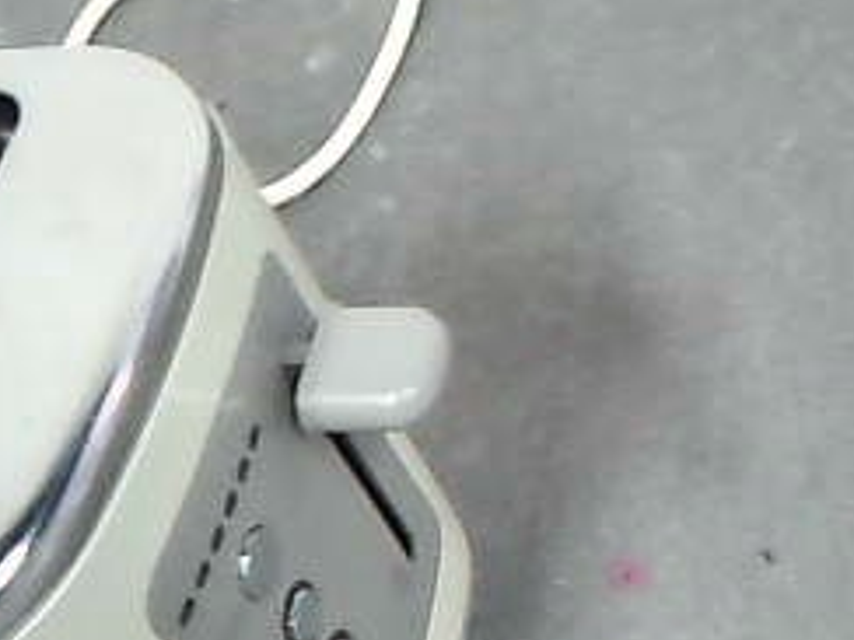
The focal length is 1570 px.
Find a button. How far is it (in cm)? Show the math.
Position in the image: (376, 368)
Endpoints: (302, 368), (446, 368)
Size in pixels = 446 - 302 = 144 px
Actual size ~ 2.9 cm
Depth = focal length * actual size / size in pixels = 1570 * 2.9 / 144 = 31.6 cm
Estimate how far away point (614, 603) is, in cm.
41.3
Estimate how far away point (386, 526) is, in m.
0.352
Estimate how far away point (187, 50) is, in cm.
60.9
